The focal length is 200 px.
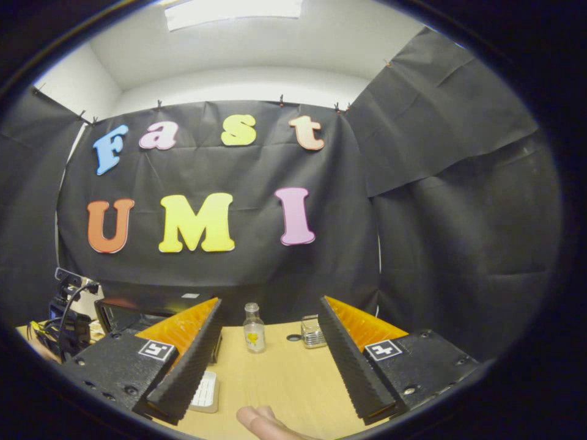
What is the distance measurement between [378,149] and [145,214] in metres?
1.216

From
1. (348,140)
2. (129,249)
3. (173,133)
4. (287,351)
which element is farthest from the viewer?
(348,140)

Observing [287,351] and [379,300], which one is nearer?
[287,351]

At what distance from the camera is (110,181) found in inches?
26.66

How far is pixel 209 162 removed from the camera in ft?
2.896

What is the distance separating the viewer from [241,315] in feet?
2.477

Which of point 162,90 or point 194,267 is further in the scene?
point 162,90

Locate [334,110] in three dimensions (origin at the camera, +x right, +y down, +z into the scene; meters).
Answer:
(0.314, -0.857, 1.153)

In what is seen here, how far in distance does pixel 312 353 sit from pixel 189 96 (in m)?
1.689

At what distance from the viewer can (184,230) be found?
30.71 inches

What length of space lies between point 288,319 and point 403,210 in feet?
2.519

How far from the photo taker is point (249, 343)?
0.483 metres

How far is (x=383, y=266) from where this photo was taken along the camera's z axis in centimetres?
89.6

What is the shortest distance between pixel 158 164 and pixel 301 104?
98.9cm

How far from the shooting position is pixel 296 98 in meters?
1.143

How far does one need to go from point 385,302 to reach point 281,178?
0.895 metres

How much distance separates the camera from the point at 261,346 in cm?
48.8

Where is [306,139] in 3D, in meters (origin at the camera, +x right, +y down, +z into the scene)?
(0.084, -0.521, 1.039)

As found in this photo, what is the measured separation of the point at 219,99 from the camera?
99.1 centimetres

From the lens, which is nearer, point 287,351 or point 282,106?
point 287,351

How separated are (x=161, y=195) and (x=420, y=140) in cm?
120.7

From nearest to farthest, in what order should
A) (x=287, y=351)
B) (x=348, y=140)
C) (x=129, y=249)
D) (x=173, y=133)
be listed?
(x=287, y=351) < (x=129, y=249) < (x=173, y=133) < (x=348, y=140)

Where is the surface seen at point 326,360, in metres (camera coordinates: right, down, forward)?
(0.113, 0.455, 0.421)
